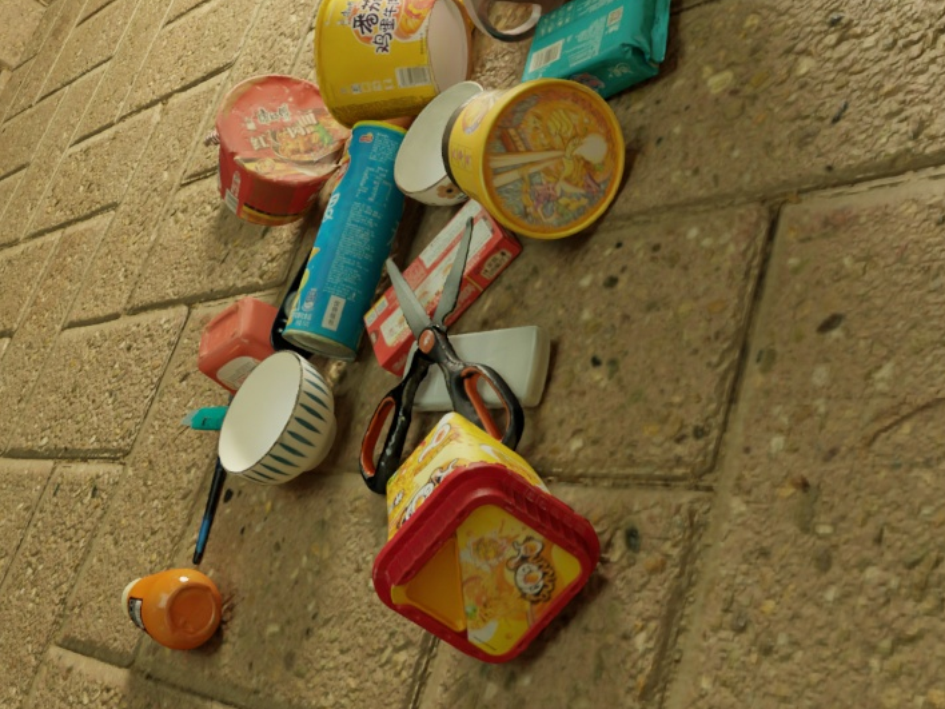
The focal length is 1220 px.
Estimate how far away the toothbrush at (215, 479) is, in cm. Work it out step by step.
Opposite edges: (205, 408), (199, 565)
Physical size across the view ≈ 15.0 cm
Apparent size = √((205 - 199)² + (565 - 408)²) = 157 px
Depth = focal length · physical size / apparent size = 1220 · 15.0 / 157 = 116.6 cm
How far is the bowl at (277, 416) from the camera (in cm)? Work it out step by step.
Opposite edges: (279, 350), (279, 484)
Physical size across the view ≈ 11.6 cm
Apparent size = 484 - 350 = 134 px
Depth = focal length · physical size / apparent size = 1220 · 11.6 / 134 = 105.6 cm
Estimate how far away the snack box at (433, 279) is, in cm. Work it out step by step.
Opposite edges: (497, 223), (375, 355)
Physical size across the view ≈ 15.1 cm
Apparent size = √((497 - 375)² + (355 - 223)²) = 180 px
Depth = focal length · physical size / apparent size = 1220 · 15.1 / 180 = 102.3 cm
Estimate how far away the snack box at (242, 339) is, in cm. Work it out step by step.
Opposite edges: (271, 304), (204, 375)
Physical size across the view ≈ 9.2 cm
Apparent size = √((271 - 204)² + (375 - 304)²) = 98 px
Depth = focal length · physical size / apparent size = 1220 · 9.2 / 98 = 114.5 cm
